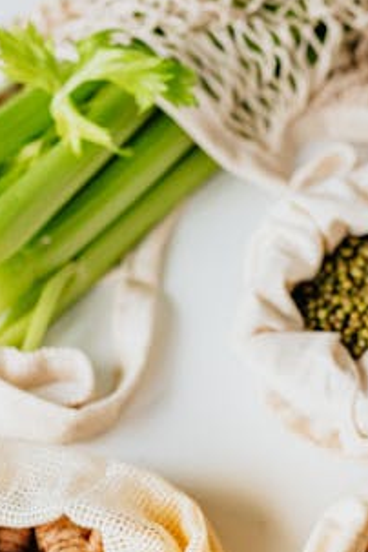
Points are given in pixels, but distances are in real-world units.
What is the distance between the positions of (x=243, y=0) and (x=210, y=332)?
27 centimetres

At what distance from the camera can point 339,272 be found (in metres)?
1.05

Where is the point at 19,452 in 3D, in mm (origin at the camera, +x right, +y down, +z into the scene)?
(-104, 111, 962)

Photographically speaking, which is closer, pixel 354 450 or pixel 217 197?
pixel 354 450

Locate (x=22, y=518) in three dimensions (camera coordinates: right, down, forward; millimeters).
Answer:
(-98, 147, 931)

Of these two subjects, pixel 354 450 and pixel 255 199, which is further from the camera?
pixel 255 199

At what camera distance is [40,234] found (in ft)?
3.66

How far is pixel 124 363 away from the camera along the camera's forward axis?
3.50ft

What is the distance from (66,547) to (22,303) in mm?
233

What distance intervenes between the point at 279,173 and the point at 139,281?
0.14 m

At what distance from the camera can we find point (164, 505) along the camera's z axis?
95cm

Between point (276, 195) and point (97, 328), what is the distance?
0.57 ft

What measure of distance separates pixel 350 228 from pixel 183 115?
0.50ft

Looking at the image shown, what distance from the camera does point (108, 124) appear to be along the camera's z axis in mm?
1129

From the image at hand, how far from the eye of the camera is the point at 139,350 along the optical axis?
106cm

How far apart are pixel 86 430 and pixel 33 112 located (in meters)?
0.26

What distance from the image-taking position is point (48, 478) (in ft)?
3.10

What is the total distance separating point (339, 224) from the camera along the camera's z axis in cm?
106

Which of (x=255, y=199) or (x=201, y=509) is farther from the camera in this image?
(x=255, y=199)

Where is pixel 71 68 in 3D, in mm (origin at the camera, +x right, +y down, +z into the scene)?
(-82, -151, 1130)

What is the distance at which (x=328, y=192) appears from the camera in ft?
3.52
